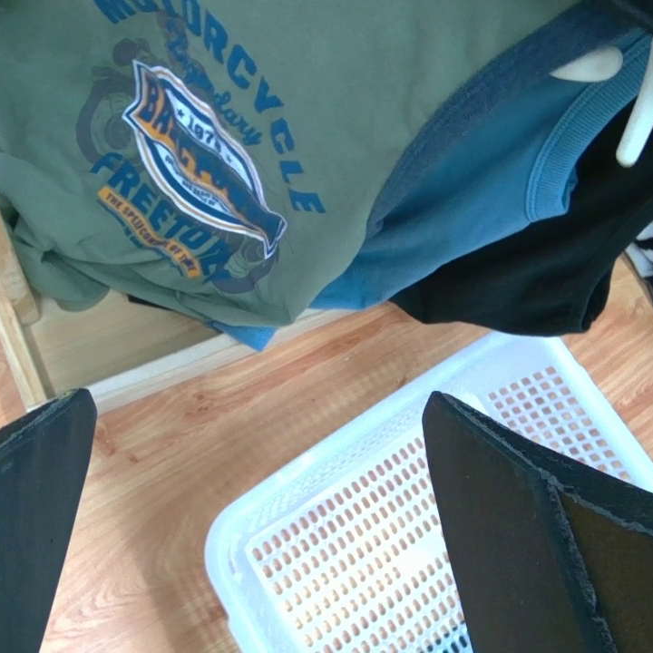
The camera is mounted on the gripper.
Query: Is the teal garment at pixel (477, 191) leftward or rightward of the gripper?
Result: right
